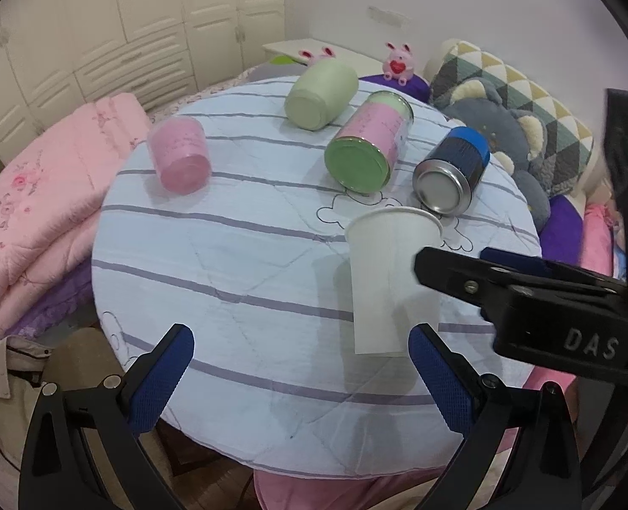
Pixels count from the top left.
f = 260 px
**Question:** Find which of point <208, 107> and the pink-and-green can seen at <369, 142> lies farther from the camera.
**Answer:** point <208, 107>

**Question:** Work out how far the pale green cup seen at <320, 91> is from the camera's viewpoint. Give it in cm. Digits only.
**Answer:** 27.0

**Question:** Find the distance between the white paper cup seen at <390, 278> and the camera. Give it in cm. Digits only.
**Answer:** 14.6

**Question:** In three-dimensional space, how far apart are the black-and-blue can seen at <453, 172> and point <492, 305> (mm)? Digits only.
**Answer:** 172

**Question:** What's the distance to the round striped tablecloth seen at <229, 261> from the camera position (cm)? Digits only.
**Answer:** 20.8

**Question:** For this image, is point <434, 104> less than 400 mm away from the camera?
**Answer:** No

